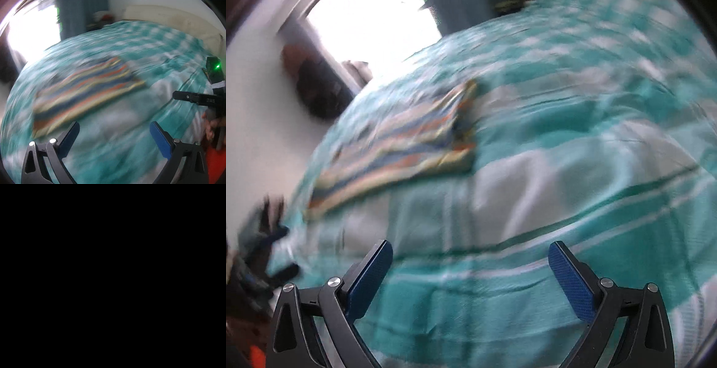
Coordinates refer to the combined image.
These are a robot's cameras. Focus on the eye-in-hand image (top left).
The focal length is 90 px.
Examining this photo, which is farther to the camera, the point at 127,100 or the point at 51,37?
the point at 51,37

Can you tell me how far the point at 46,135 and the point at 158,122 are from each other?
10.43 inches

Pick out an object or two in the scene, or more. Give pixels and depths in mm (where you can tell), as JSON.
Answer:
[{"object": "bright window", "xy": [32, 32]}, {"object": "folded striped knit garment", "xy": [87, 87], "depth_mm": 256}, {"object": "dark teal curtain", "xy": [79, 18]}, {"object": "pale headboard", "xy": [169, 15]}]

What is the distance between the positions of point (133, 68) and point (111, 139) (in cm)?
26.8

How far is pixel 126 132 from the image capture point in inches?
6.32

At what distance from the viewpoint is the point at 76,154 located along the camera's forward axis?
13.1 centimetres

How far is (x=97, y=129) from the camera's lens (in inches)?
6.56

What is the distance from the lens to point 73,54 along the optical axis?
1.527 ft

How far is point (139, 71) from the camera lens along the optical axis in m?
0.304

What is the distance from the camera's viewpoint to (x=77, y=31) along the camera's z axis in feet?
5.033

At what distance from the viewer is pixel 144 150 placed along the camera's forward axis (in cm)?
13.4

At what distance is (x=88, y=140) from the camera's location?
5.99 inches

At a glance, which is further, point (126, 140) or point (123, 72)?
point (123, 72)

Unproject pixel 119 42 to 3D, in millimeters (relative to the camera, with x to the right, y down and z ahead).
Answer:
(39, -426, 585)

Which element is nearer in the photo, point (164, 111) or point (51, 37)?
point (164, 111)

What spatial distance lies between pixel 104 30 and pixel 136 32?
2.024 ft

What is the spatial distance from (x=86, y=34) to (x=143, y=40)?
85.5 centimetres

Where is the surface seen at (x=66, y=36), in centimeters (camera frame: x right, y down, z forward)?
(-116.3, -146.3, 150.6)
